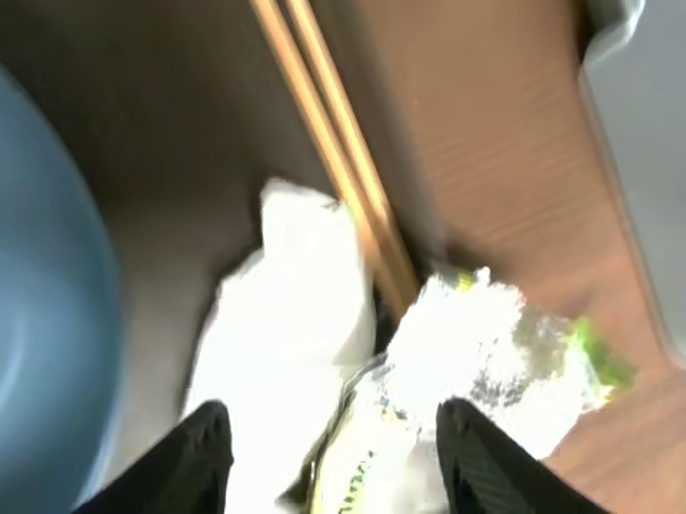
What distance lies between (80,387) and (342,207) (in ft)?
0.374

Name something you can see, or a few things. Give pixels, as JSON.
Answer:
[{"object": "crumpled white-green-yellow wrapper", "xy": [475, 350]}]

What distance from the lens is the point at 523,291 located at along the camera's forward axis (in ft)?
0.706

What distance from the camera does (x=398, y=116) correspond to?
0.639 feet

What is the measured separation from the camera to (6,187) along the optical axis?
0.155 meters

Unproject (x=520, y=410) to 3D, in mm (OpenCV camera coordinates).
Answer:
(60, 52, 157)

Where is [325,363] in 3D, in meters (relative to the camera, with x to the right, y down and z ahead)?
(-0.007, 0.040, 0.173)

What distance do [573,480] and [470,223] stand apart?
13.8 cm

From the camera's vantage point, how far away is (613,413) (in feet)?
0.759

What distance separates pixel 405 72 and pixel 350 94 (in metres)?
0.027

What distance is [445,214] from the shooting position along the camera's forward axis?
20.3 cm

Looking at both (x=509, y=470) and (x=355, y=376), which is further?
(x=355, y=376)

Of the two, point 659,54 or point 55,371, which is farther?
point 659,54

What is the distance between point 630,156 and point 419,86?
0.338 ft

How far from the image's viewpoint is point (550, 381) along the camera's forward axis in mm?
158

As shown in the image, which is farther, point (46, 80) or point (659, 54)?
point (659, 54)

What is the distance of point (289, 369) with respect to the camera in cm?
16.7

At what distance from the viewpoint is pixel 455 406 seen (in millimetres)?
86
